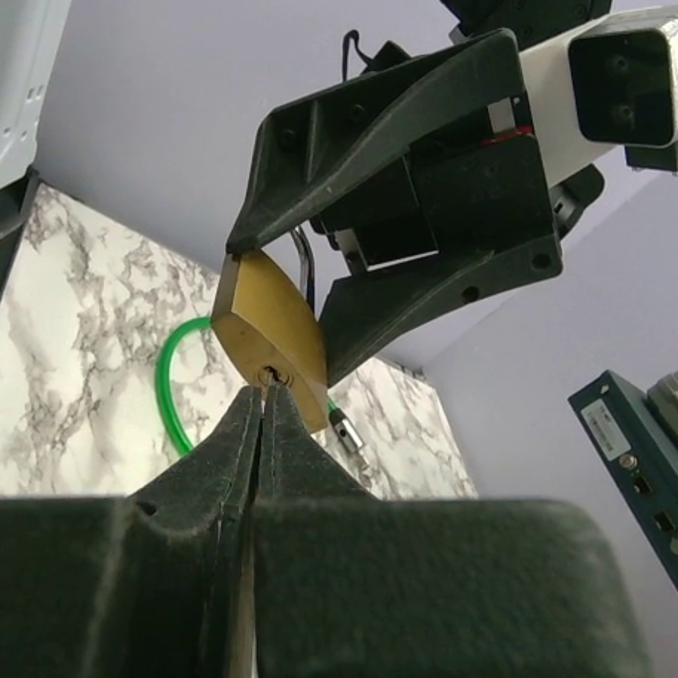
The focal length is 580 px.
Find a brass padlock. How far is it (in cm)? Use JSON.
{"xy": [264, 325], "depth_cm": 17.8}
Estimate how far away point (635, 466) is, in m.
0.44
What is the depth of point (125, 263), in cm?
66.8
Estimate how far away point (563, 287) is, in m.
0.91
